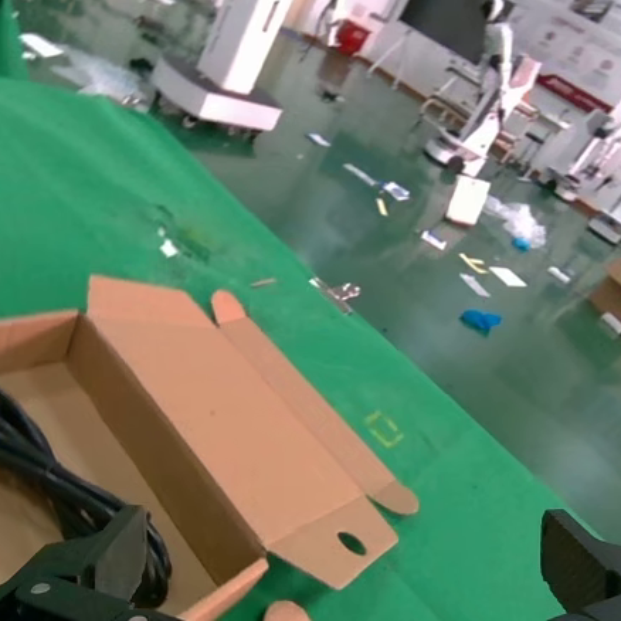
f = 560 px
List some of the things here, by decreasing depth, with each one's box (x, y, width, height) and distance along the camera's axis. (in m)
1. clear plastic bag: [485, 197, 61, 53], 4.991 m
2. white paper: [489, 267, 38, 21], 3.754 m
3. white paper: [20, 33, 44, 25], 3.136 m

